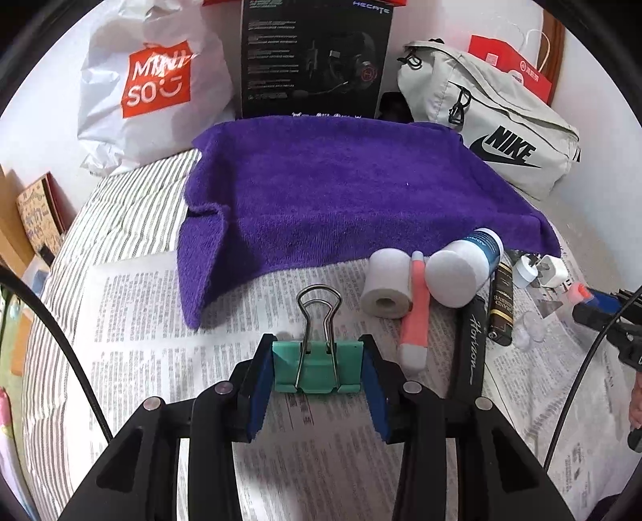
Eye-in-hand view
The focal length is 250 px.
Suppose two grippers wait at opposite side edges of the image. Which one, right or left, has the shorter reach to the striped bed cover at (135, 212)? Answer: Left.
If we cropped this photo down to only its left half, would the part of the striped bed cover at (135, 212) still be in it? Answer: Yes.
